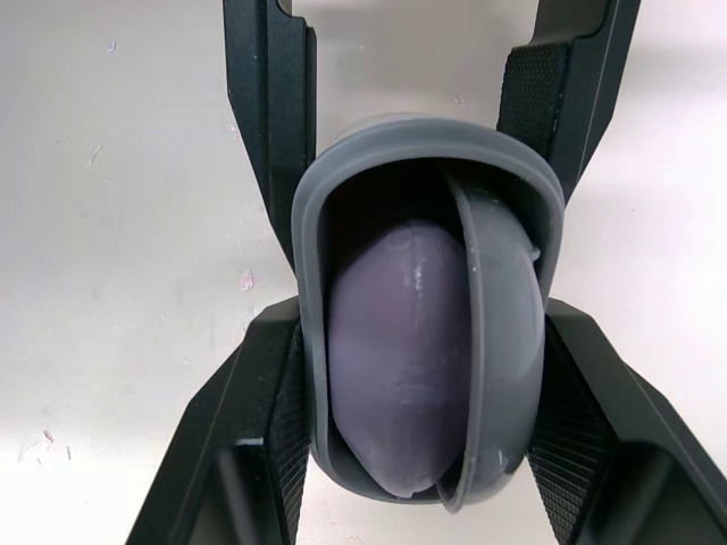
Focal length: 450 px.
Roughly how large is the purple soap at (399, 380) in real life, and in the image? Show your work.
Actual size ~ 4.2 cm
Opposite edges: (399, 225), (399, 496)
Size in pixels = 496 - 225 = 271 px
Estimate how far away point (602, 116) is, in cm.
7.7
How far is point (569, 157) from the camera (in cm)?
7.6
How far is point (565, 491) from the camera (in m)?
0.064
